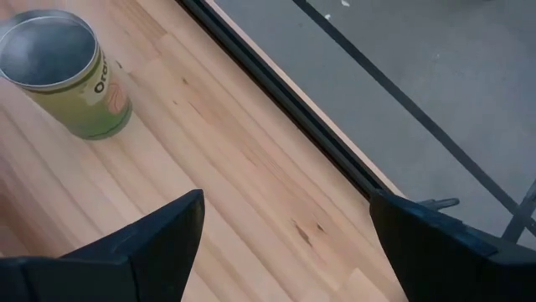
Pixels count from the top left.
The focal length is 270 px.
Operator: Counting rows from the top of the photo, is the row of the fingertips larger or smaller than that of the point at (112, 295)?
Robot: smaller
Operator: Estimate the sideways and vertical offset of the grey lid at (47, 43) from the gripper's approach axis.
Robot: left by 6.8 inches; up by 2.4 inches
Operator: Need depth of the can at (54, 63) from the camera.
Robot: 7.7 inches
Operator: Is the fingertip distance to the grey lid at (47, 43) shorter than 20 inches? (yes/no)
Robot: yes
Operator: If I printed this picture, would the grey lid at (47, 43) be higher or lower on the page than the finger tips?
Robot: higher
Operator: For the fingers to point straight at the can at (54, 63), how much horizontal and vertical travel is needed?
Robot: left by 6.5 inches; up by 1.9 inches
